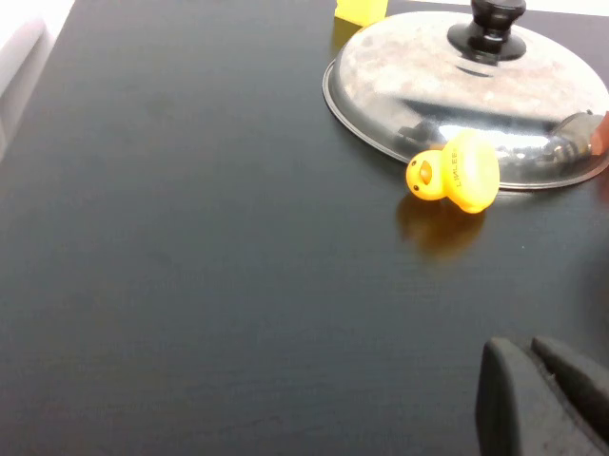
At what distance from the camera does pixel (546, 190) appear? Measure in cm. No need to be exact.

36 cm

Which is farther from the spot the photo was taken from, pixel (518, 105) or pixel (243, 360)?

pixel (518, 105)

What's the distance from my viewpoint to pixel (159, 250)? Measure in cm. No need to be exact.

28 cm

